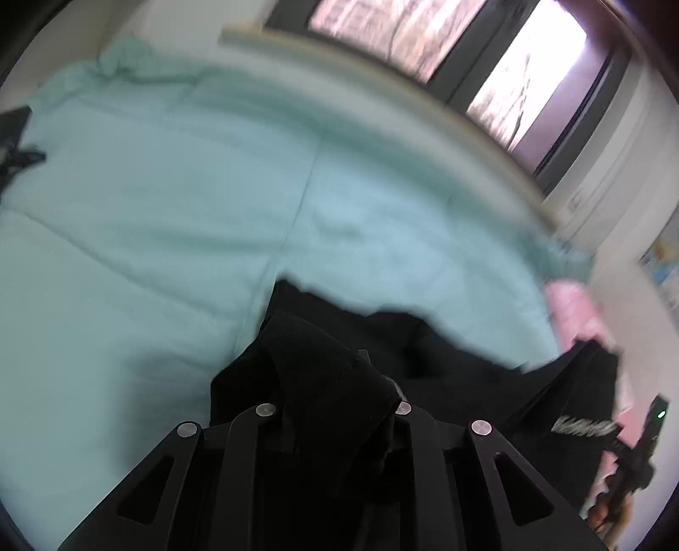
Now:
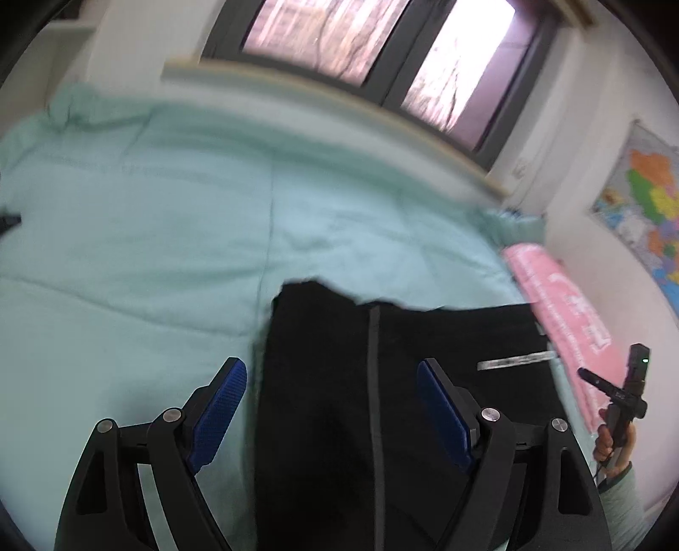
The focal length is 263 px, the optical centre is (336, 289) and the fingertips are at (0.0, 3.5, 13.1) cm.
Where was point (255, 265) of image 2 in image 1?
[270, 243]
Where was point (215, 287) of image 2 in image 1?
[215, 257]
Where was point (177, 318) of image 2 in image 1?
[160, 283]
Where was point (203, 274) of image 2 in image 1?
[206, 240]
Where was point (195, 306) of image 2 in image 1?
[185, 273]
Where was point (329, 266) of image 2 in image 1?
[357, 261]
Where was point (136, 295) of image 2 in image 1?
[128, 252]
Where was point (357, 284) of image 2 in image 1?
[385, 286]
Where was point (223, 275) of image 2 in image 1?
[231, 248]
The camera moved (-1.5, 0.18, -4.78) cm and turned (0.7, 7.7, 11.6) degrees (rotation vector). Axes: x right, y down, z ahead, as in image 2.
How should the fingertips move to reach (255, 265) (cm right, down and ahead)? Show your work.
Match in image 1: (270, 243)
Lens distortion: small
Without the rotation = (270, 243) rotated by (-0.7, -7.7, -11.6) degrees = (223, 263)
Shift in x = 223 - 255 = -32 px
Pixels from centre = 223 - 336 = -113 px
Depth = (focal length · move right - pixels from centre · move ahead) / shift = (263 · (-1.5) - (-113) · (-4.78)) / (-32) = (-394.5 - 540.14) / (-32) = -934.64 / (-32) = 29.2 cm
Right of the camera ≈ -9.4 cm
Down from the camera ≈ -2.8 cm
Offset = (right, down, depth) - fingertips = (-9.4, -2.8, 29.2) - (0.0, 3.5, 13.1) = (-9.4, -6.3, 16.1) cm
If I closed now, would that point be between the fingertips? no
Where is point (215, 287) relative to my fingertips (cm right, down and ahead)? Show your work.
Match in image 1: (215, 257)
Lens distortion: small
Without the rotation = (215, 257) rotated by (-0.7, -7.7, -11.6) degrees = (165, 289)
Shift in x = 165 - 215 = -50 px
Pixels from centre = 165 - 336 = -171 px
Depth = (focal length · move right - pixels from centre · move ahead) / shift = (263 · (-1.5) - (-171) · (-4.78)) / (-50) = (-394.5 - 817.38) / (-50) = -1211.88 / (-50) = 24.2 cm
Right of the camera ≈ -12.1 cm
Down from the camera ≈ -0.1 cm
Offset = (right, down, depth) - fingertips = (-12.1, -0.1, 24.2) - (0.0, 3.5, 13.1) = (-12.1, -3.6, 11.1) cm
If I closed now, would that point be between the fingertips? no
